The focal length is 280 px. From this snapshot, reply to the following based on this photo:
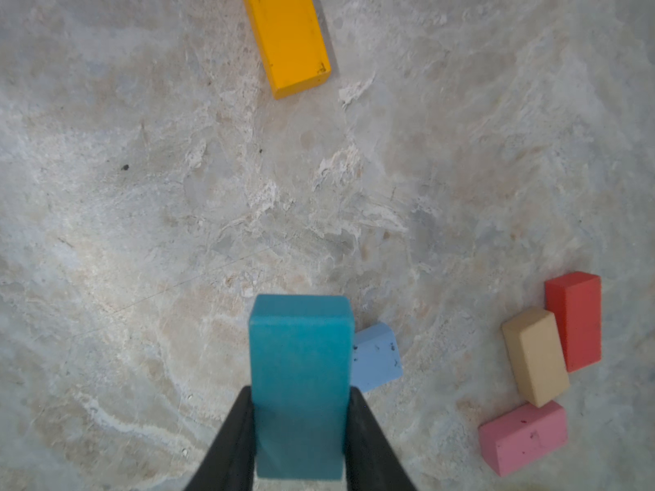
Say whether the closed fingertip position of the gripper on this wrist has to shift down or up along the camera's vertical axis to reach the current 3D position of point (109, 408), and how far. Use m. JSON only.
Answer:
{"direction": "down", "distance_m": 0.033}

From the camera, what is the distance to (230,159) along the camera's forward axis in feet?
0.47

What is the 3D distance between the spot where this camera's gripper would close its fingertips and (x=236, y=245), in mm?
85

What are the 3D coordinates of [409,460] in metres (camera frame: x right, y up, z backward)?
(0.058, -0.144, -0.204)

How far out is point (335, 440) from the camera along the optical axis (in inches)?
3.50

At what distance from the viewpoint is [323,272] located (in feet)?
0.54

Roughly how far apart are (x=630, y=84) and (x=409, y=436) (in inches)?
10.79

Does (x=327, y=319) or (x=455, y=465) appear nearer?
(x=327, y=319)

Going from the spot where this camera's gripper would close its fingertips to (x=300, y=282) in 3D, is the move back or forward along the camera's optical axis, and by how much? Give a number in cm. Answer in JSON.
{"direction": "forward", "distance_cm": 6.7}

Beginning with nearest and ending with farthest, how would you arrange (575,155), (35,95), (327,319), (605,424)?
(327,319)
(35,95)
(575,155)
(605,424)

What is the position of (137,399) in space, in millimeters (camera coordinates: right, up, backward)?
(-106, -80, -144)

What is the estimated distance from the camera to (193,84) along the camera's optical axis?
0.434 feet

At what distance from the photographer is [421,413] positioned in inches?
7.91

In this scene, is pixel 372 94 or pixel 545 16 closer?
pixel 372 94

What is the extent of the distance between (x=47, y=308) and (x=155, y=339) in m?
0.05

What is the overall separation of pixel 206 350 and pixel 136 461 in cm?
7.3

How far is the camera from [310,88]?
0.484 feet

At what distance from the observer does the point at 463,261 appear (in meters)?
0.19

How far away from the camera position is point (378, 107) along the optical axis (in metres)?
0.16

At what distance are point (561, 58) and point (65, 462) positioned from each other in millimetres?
372

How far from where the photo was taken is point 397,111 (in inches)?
6.47

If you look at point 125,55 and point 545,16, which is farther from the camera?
point 545,16

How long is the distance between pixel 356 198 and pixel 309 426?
0.373 feet

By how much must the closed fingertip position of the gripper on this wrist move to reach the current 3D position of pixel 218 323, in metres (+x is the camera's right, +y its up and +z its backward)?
(-0.054, 0.009, -0.056)

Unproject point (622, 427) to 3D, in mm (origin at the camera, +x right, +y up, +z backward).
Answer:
(254, -147, -263)

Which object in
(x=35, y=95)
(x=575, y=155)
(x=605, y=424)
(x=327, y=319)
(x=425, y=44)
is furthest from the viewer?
(x=605, y=424)

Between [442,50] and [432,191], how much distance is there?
7.5 centimetres
